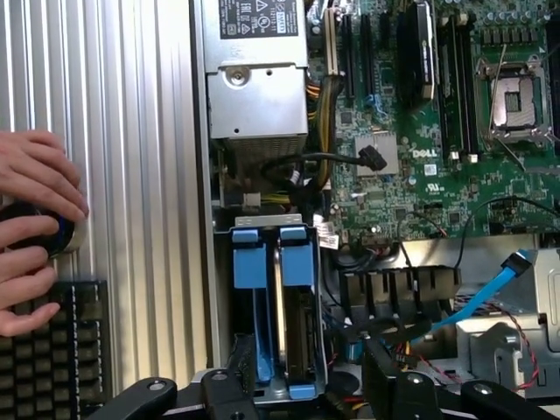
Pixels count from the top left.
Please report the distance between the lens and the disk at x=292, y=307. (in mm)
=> The camera is 234 mm from the disk at x=292, y=307.
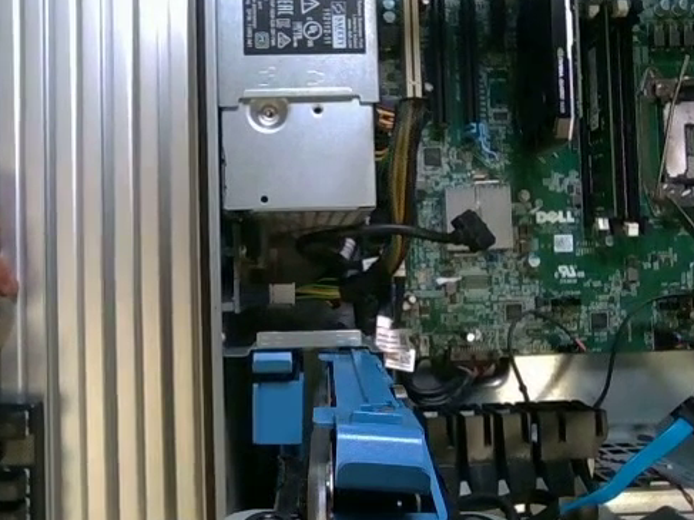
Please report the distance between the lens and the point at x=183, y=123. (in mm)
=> The camera is 397 mm from the point at x=183, y=123.
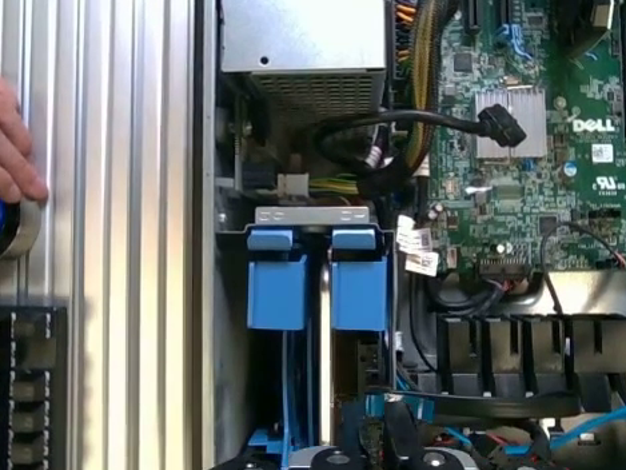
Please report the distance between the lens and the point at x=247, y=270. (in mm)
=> The camera is 228 mm from the point at x=247, y=270.
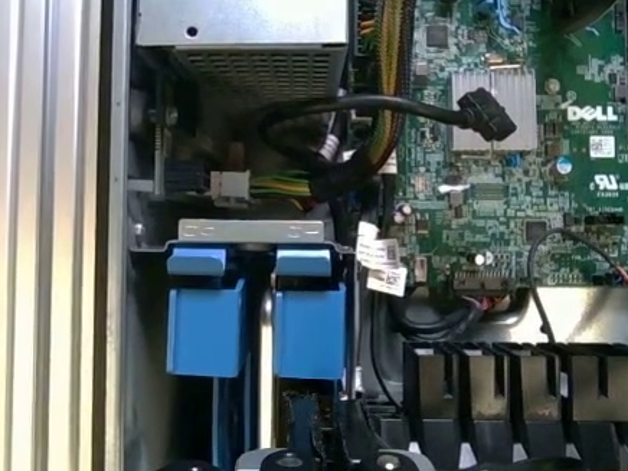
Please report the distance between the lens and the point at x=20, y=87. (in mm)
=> The camera is 330 mm from the point at x=20, y=87.
